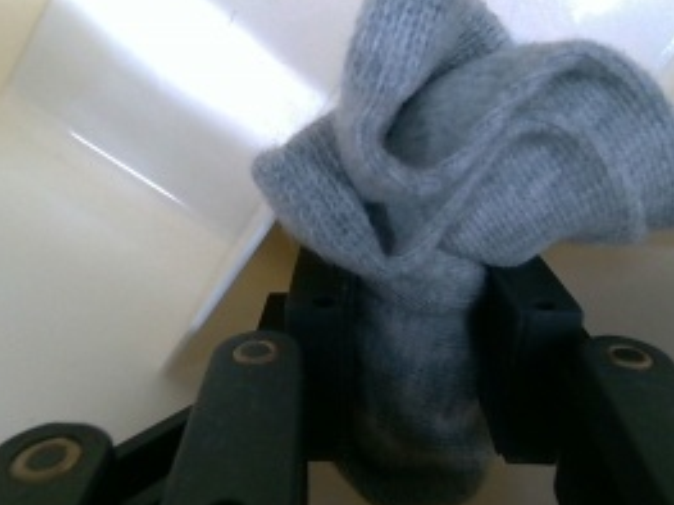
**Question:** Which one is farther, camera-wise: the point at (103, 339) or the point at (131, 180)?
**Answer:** The point at (131, 180).

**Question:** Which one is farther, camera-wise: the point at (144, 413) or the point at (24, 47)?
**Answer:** The point at (24, 47).

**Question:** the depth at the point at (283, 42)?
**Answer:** It's roughly 112 mm from the lens.

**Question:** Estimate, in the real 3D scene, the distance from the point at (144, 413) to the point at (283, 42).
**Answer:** Approximately 75 mm.

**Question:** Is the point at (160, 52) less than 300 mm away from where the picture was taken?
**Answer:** Yes

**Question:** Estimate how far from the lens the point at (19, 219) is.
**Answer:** It's about 94 mm away.

